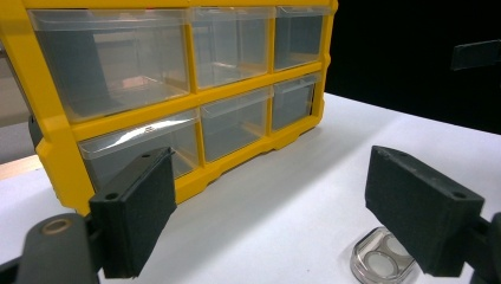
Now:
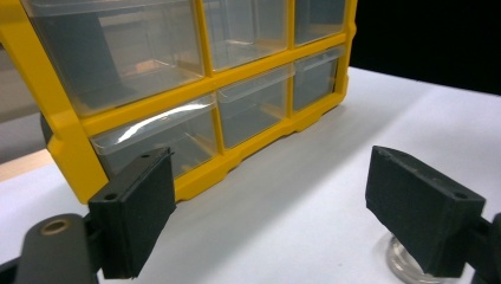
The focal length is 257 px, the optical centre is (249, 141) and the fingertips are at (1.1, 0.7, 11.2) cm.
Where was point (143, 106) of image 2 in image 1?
[130, 116]
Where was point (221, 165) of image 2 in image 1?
[202, 176]
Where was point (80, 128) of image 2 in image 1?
[70, 132]
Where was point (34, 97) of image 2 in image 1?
[28, 102]
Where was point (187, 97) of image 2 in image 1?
[172, 111]
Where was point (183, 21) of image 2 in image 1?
[173, 43]
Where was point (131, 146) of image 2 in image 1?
[116, 152]
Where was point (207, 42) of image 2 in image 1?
[194, 62]
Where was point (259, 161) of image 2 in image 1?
[238, 175]
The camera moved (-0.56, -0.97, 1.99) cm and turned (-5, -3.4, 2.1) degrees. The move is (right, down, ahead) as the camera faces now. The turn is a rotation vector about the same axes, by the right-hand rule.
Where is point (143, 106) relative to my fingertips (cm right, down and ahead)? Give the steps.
Match in image 1: (130, 116)
Lens distortion: small
With the camera's turn undone = (130, 116) rotated by (5, 3.4, -2.1) degrees = (146, 98)
Disparity in y = 98 − 106 = -8 px, too small to triangulate
Estimated depth ≈ 21.1 cm
Right of the camera = (x − centre x) × depth ÷ focal length = (143 − 249) × 21.1 ÷ 257 = -8.7 cm
Down from the camera = (y − centre y) × depth ÷ focal length = (106 − 141) × 21.1 ÷ 257 = -2.9 cm
From the fingertips = (right, down, depth) − fingertips = (-8.7, -2.9, 21.1) − (1.1, 0.7, 11.2) = (-9.8, -3.6, 9.9) cm
Would closing now pinch that exact spot? no
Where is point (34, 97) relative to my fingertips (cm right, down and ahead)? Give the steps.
Match in image 1: (28, 102)
Lens distortion: small
With the camera's turn undone = (28, 102) rotated by (5, 3.4, -2.1) degrees = (49, 89)
Disparity in x = 49 − 34 = 15 px
Pixels from centre = 49 − 249 = -200 px
Depth = (focal length × move right − pixels from centre × move ahead) ÷ disparity = (257 × (-0.56) − (-200) × 1.99) ÷ 15 = (-143.92 − (-398)) ÷ 15 = 254.08 ÷ 15 = 16.9 cm
Right of the camera ≈ -14.3 cm
Down from the camera ≈ -2.9 cm
From the fingertips = (right, down, depth) − fingertips = (-14.3, -2.9, 16.9) − (1.1, 0.7, 11.2) = (-15.4, -3.6, 5.7) cm
Would closing now pinch that exact spot? no
